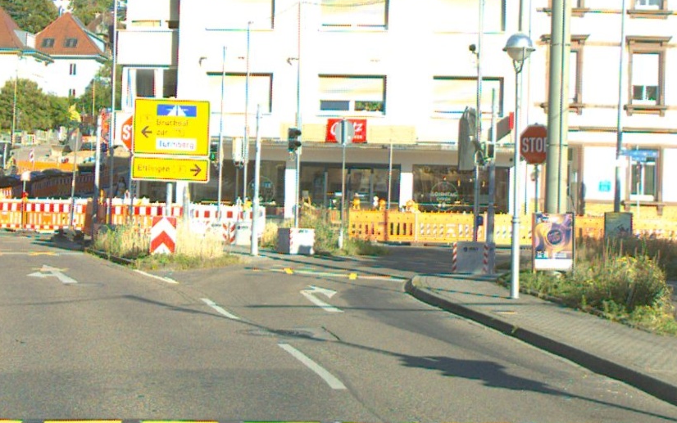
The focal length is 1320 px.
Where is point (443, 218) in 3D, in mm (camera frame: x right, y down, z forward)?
(3315, 196, 42690)

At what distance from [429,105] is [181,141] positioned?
826 inches

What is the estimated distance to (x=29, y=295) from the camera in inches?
762

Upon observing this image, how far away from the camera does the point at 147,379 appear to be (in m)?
10.7

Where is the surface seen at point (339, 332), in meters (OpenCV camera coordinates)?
(0.01, 1.29, 14.95)

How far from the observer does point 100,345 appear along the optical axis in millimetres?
13083

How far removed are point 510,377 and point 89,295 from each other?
930 cm

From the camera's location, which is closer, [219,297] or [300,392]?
[300,392]

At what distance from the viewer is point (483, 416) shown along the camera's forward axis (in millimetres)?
9496

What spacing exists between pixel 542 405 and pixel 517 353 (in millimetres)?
3358

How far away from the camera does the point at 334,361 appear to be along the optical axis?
12.3 m

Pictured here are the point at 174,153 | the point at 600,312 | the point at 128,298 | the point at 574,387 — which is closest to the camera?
the point at 574,387

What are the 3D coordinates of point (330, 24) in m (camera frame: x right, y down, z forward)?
(-0.30, -6.66, 49.26)

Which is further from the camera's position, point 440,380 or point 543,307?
point 543,307

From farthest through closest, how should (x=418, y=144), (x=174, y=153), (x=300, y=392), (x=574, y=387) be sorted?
1. (x=418, y=144)
2. (x=174, y=153)
3. (x=574, y=387)
4. (x=300, y=392)

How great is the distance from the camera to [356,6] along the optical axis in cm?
4916

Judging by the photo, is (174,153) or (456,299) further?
(174,153)

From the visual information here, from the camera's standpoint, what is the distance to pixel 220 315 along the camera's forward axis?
54.9 feet

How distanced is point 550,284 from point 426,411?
11.1m

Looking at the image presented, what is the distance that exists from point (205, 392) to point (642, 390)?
3729 millimetres

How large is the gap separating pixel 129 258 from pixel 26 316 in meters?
11.2

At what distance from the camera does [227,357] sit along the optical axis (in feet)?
40.5

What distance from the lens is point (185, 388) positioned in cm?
1031
